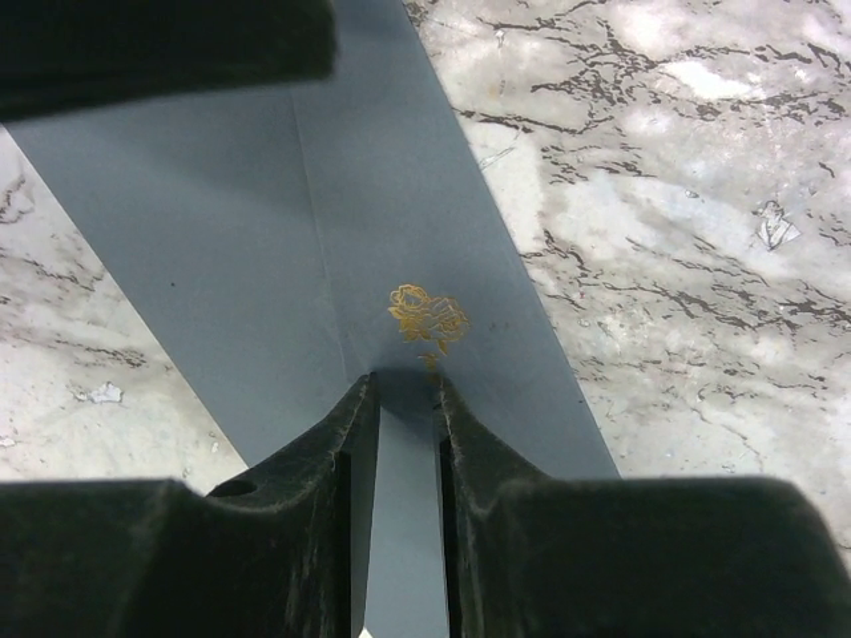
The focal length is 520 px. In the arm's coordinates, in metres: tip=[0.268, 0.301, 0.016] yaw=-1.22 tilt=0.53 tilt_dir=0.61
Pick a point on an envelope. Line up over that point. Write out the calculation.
Envelope: at (372, 214)
Where the gripper would land: (412, 383)
Gap right in the picture ~ -0.008 m
Gap up in the picture ~ 0.050 m
Picture right, in the arm's axes = (cos(yaw), sin(yaw)) = (cos(-1.22), sin(-1.22)) = (0.344, -0.939)
Picture up, in the arm's axes = (-sin(yaw), cos(yaw)) = (0.939, 0.344)
Move = gap right * picture right + gap up * picture up = -0.008 * (0.344, -0.939) + 0.050 * (0.939, 0.344) = (0.044, 0.025) m
Goal = tip + move = (0.268, 0.301) + (0.044, 0.025) = (0.312, 0.326) m
Length of the move = sqrt(0.044**2 + 0.025**2) = 0.051 m
Lined up before the move (within 0.02 m)? 0.051 >= 0.02, so no
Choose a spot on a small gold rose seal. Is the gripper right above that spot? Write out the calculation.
Small gold rose seal: at (427, 317)
Where the gripper would land: (412, 383)
Gap right in the picture ~ 0.006 m
Gap up in the picture ~ 0.021 m
Picture right, in the arm's axes = (cos(yaw), sin(yaw)) = (cos(-1.22), sin(-1.22)) = (0.344, -0.939)
Picture up, in the arm's axes = (-sin(yaw), cos(yaw)) = (0.939, 0.344)
Move = gap right * picture right + gap up * picture up = 0.006 * (0.344, -0.939) + 0.021 * (0.939, 0.344) = (0.022, 0.002) m
Goal = tip + move = (0.268, 0.301) + (0.022, 0.002) = (0.290, 0.303) m
Length of the move = sqrt(0.022**2 + 0.002**2) = 0.022 m
Lined up (within 0.02 m)? 0.022 >= 0.02, so no
